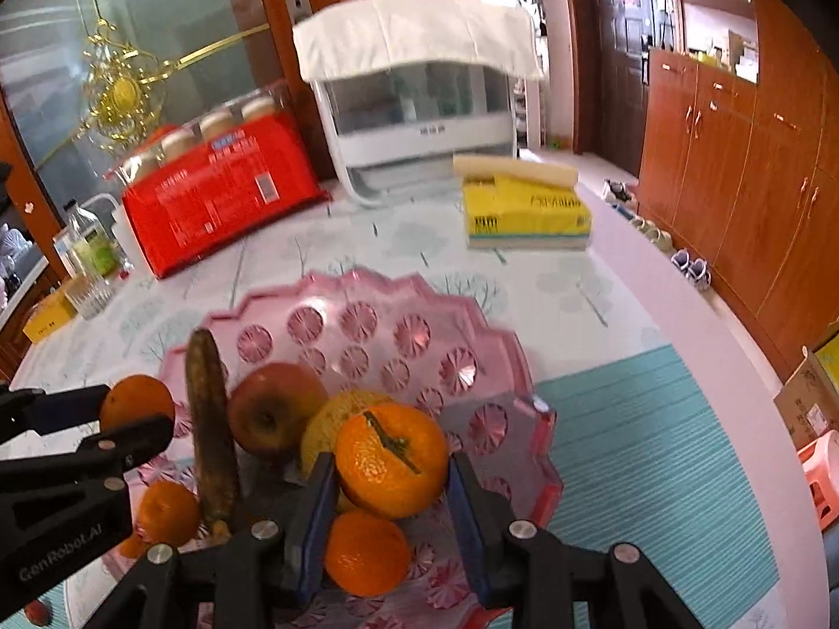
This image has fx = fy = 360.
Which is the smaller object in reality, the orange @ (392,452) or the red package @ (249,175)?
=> orange
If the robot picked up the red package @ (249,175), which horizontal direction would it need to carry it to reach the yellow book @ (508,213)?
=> right
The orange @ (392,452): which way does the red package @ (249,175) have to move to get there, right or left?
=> right
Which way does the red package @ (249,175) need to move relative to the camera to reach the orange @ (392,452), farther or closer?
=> closer
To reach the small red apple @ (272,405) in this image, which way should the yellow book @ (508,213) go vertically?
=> down
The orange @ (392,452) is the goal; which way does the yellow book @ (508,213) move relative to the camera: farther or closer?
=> closer
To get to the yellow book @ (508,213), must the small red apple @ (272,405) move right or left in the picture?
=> right
